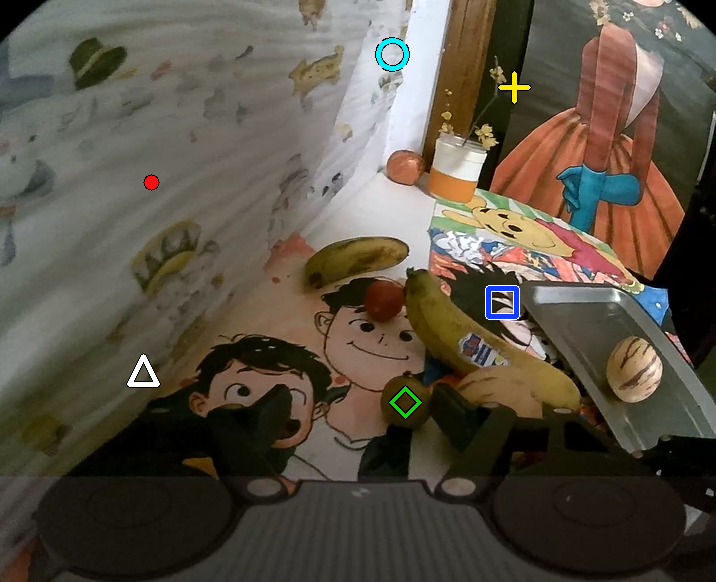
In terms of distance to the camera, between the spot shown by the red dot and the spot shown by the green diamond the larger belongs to the spot shown by the green diamond.
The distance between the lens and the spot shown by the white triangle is 10.7 centimeters.
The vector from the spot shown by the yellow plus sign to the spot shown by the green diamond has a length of 79.0 centimeters.
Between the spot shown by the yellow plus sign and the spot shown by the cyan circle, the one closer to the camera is the spot shown by the cyan circle.
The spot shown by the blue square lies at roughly 29.1 centimeters from the camera.
